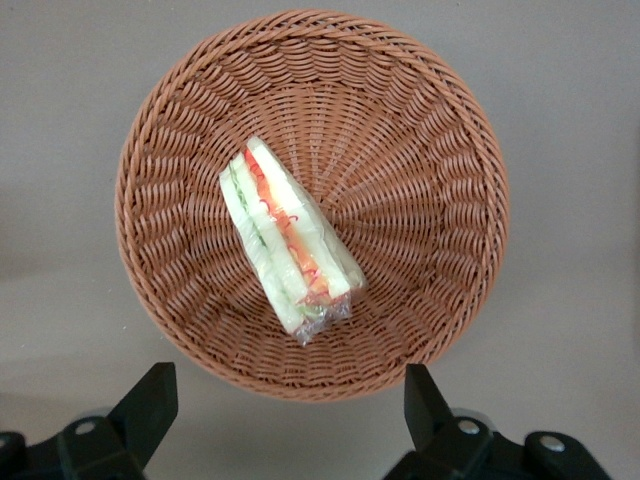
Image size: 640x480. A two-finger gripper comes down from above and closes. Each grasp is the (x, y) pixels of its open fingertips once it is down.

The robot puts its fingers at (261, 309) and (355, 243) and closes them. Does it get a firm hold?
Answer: Yes

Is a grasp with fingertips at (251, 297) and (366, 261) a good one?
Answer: Yes

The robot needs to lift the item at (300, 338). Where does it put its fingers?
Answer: [[253, 289], [346, 243]]

